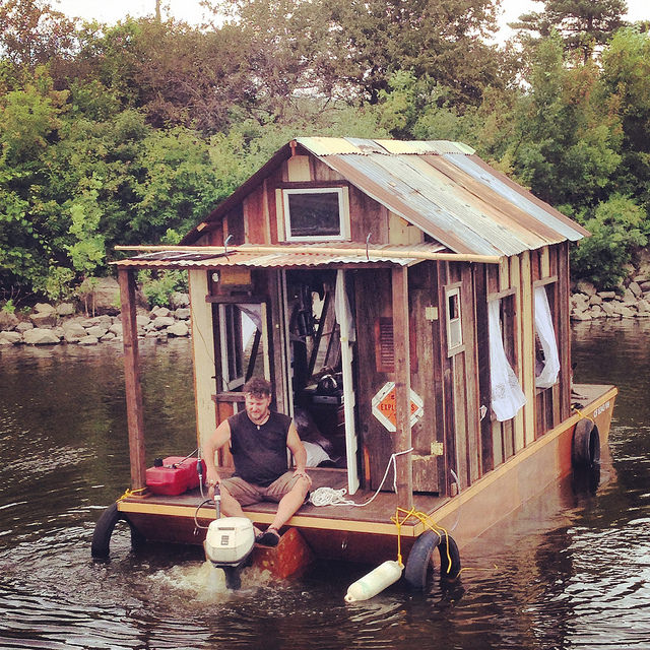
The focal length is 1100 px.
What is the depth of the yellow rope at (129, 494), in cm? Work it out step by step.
Opposite edges: (117, 498), (146, 490)
Physical size ≈ 31.5 cm
Apparent size = sqrt((146 - 117)^2 + (498 - 490)^2) = 30 px
Distance = focal length * physical size / apparent size = 1100 * 31.5 / 30 = 1155.0 cm
